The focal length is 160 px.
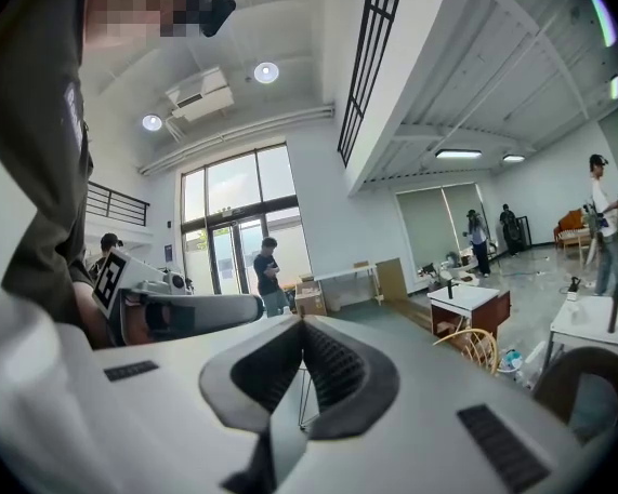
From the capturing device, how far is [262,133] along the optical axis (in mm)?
3763

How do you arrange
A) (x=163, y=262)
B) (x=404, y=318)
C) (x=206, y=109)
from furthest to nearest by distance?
1. (x=163, y=262)
2. (x=206, y=109)
3. (x=404, y=318)

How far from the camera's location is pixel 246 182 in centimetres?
397.2

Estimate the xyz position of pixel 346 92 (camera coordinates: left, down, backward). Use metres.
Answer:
(-0.778, -2.967, -2.343)

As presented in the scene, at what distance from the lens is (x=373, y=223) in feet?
11.76

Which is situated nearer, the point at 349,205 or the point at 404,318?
the point at 404,318

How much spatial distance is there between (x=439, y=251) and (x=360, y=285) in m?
2.45

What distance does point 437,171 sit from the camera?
349.9cm

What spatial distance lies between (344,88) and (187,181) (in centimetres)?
494.7

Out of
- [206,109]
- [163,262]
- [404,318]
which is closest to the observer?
[404,318]

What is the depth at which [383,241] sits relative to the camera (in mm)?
3554

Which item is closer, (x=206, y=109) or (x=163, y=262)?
(x=206, y=109)

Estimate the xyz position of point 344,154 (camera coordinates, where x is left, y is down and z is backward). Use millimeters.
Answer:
(-847, -2136, -3386)

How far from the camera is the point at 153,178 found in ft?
12.36

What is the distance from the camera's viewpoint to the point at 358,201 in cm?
362.2

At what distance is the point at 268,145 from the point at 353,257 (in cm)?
376.9

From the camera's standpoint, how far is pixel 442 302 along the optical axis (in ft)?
4.29

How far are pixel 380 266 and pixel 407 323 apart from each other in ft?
5.59

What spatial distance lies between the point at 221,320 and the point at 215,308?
0.036 feet

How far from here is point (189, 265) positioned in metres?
3.79

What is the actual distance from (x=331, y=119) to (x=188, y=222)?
196.19 inches

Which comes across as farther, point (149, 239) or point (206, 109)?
point (149, 239)

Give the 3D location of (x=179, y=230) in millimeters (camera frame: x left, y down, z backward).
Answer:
(3616, -400, -3770)
